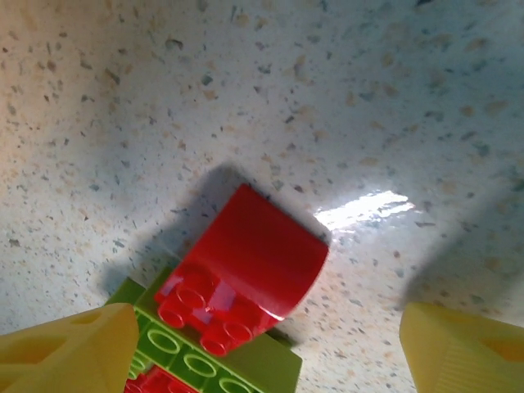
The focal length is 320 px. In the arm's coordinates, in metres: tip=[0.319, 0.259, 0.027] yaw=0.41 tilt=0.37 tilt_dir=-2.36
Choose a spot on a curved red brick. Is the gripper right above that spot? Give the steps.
Curved red brick: pixel (253, 254)
Going straight down, the gripper lands at: (267, 318)
Offset right in the picture ≈ -0.005 m
Offset up in the picture ≈ 0.021 m
Picture right, in the arm's axes = (cos(yaw), sin(yaw)) = (cos(0.41), sin(0.41)) = (0.917, 0.399)
Picture up, in the arm's axes = (-sin(yaw), cos(yaw)) = (-0.399, 0.917)
Move = offset right × picture right + offset up × picture up = -0.005 × (0.917, 0.399) + 0.021 × (-0.399, 0.917) = (-0.013, 0.017) m
New position = tip + move = (0.319, 0.259) + (-0.013, 0.017) = (0.306, 0.276) m
Distance to move = √((-0.013)² + 0.017²) = 0.021 m
Lined up (within 0.02 m)? 0.021 ≥ 0.02, so no
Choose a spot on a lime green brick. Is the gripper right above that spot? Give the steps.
Lime green brick: pixel (205, 360)
Going straight down, the gripper lands at: (267, 318)
Offset right in the picture ≈ -0.021 m
Offset up in the picture ≈ -0.028 m
Picture right, in the arm's axes = (cos(yaw), sin(yaw)) = (cos(0.41), sin(0.41)) = (0.917, 0.399)
Picture up, in the arm's axes = (-sin(yaw), cos(yaw)) = (-0.399, 0.917)
Move = offset right × picture right + offset up × picture up = -0.021 × (0.917, 0.399) + (-0.028) × (-0.399, 0.917) = (-0.008, -0.034) m
New position = tip + move = (0.319, 0.259) + (-0.008, -0.034) = (0.311, 0.225) m
Distance to move = √((-0.008)² + (-0.034)²) = 0.035 m
Lined up (within 0.02 m)? 0.035 ≥ 0.02, so no
